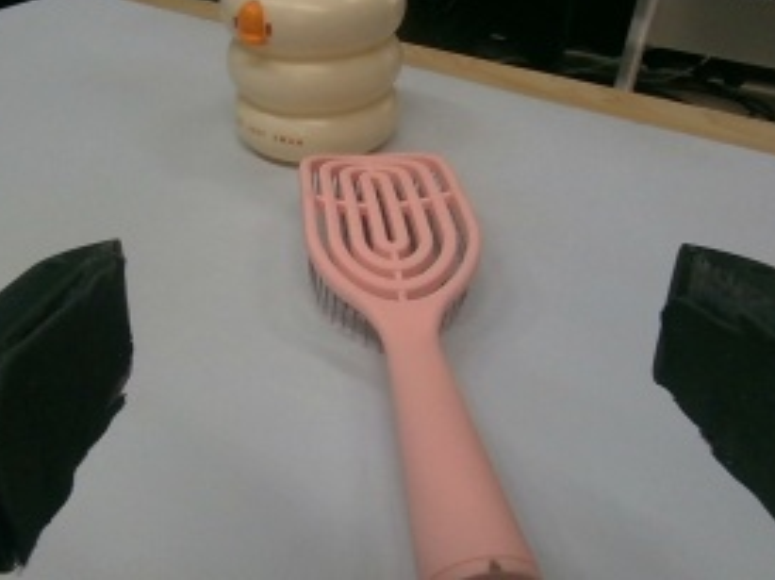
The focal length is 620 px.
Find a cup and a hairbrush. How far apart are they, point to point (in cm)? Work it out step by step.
Cup: pixel (315, 58), depth: about 31.9 cm
Hairbrush: pixel (388, 222), depth: about 26.5 cm
Difference across the image: about 9.3 cm
Depth difference = 31.9 - 26.5 = 5.4 cm
Total distance = sqrt(difference across the image^2 + depth difference^2) = sqrt(9.3^2 + 5.4^2) = 10.8 cm
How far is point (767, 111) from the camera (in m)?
1.708
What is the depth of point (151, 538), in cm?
18.8
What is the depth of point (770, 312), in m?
0.071
